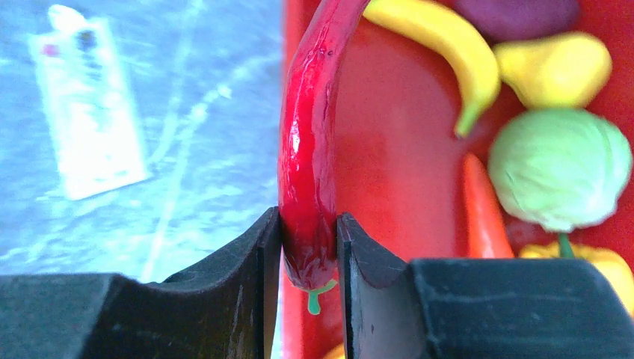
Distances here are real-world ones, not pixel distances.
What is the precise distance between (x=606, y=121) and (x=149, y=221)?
40.4 centimetres

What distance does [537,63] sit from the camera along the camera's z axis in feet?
0.882

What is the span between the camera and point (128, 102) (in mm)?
326

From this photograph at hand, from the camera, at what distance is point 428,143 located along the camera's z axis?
31.5 centimetres

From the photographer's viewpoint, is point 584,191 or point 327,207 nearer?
point 327,207

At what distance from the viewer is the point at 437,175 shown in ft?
1.024

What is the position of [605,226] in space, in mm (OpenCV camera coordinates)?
(235, 41, 266)

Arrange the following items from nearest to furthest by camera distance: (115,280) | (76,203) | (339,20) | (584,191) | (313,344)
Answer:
(115,280) → (339,20) → (584,191) → (313,344) → (76,203)

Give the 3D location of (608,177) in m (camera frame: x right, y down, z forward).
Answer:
(0.203, 0.000, 0.228)

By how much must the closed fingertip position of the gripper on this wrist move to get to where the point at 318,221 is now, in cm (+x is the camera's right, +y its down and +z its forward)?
(0.4, -0.1, -2.0)

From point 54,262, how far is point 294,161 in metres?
0.325

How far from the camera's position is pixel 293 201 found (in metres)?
0.126

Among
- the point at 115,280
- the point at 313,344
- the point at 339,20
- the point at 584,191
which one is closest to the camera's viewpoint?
the point at 115,280

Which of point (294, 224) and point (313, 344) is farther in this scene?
point (313, 344)

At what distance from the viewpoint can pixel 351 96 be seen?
32.2 cm

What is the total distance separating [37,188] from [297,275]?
328mm

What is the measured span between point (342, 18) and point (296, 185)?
0.206 ft

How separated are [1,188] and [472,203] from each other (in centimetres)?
45.3

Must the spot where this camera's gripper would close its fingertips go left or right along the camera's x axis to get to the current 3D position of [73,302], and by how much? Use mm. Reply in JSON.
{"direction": "left", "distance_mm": 19}

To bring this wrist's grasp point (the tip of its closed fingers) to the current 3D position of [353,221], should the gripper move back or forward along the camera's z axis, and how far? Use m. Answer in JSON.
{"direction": "back", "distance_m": 0.027}

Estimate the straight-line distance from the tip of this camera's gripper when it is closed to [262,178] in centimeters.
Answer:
17.8

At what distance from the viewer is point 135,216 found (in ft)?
1.033

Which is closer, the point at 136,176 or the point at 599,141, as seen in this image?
the point at 599,141

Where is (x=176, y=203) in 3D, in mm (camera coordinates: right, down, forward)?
(-144, 25, 316)

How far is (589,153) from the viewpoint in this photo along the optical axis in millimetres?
229

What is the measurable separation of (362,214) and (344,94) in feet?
0.391

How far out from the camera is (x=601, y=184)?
0.749 ft
